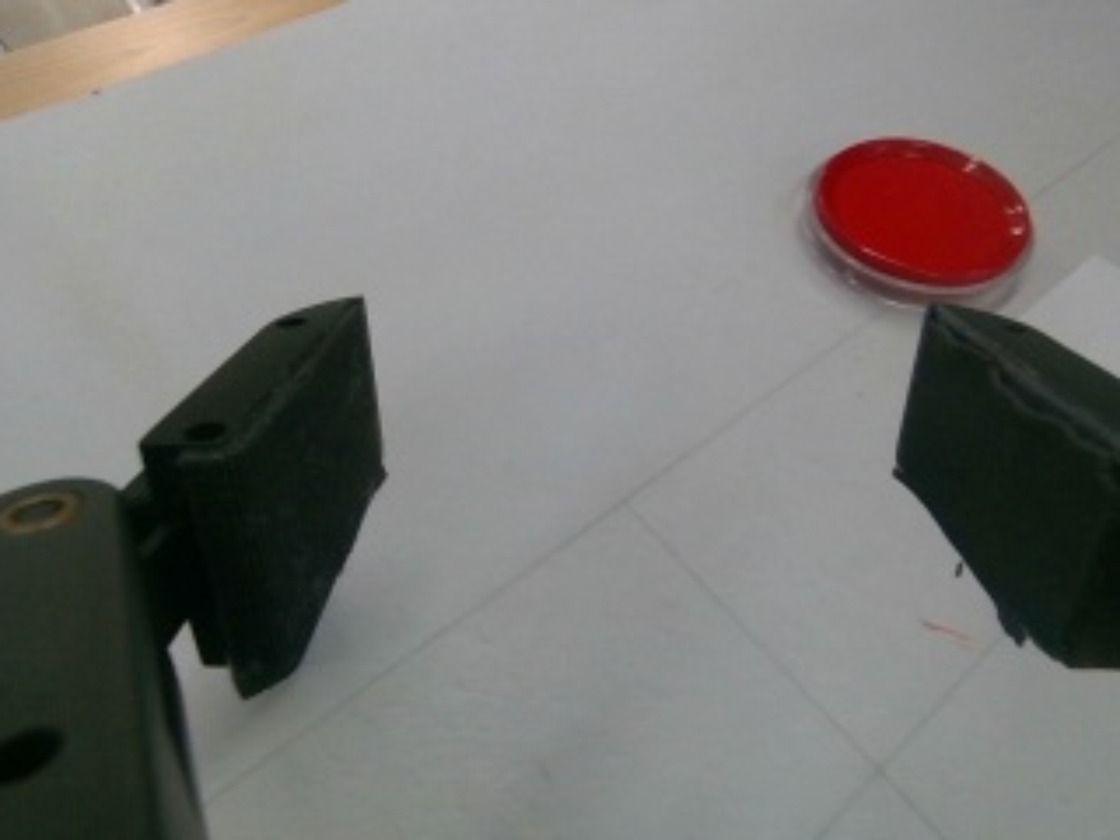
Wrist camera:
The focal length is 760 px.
Suppose the dish at (x=922, y=215) moved straight down the image without any sideways drift. Would it end up in the left half of the frame?
no
Hit the dish at (x=922, y=215) from its right side, as seen in the image: would it move toward the picture's middle?
yes
